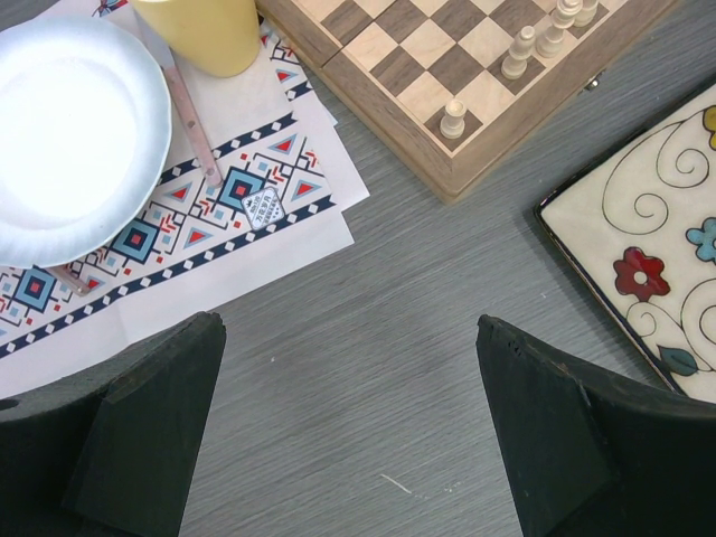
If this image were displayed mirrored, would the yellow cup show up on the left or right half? Right
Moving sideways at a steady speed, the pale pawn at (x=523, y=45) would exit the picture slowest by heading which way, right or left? Left
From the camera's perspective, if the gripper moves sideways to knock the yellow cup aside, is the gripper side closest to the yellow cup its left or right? Left
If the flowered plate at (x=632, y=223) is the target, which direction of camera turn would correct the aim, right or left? Right
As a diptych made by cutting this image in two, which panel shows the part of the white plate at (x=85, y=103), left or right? Left
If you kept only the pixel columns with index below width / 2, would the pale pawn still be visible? No
